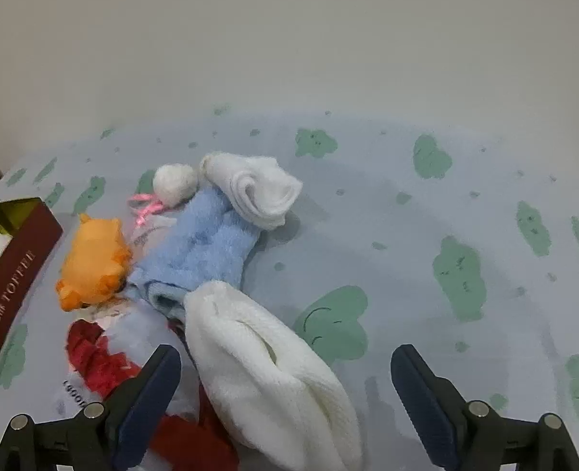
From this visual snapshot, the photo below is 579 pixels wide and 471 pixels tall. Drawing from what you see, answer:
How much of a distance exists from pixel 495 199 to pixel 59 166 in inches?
22.68

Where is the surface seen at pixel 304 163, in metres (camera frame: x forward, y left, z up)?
(0.274, -0.014, 0.068)

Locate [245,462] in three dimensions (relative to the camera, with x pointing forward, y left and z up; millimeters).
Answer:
(118, 23, -115)

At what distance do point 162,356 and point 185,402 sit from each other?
0.129 ft

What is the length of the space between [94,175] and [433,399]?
0.40 meters

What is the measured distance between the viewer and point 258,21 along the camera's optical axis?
275 millimetres

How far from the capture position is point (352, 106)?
33.7 cm

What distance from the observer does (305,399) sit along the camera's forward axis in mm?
85

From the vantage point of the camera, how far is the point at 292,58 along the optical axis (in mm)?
306

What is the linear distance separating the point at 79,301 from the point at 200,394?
0.315 ft

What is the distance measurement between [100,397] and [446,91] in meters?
0.42

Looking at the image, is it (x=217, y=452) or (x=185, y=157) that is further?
(x=185, y=157)

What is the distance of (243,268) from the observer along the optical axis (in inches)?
7.89

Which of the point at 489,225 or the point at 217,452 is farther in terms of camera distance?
the point at 489,225

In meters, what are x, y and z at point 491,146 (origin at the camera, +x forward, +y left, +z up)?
(0.292, -0.247, 0.117)

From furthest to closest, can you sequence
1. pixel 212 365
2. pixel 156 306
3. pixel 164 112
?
pixel 164 112
pixel 156 306
pixel 212 365

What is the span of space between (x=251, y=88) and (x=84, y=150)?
0.28 m

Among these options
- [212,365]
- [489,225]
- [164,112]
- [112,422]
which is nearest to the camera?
[112,422]

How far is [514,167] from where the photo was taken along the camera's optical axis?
10.52 inches

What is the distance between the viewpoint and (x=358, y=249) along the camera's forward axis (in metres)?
0.21

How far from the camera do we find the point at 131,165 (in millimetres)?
312

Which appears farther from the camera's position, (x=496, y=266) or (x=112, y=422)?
(x=496, y=266)

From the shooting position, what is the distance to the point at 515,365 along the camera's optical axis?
0.14 m
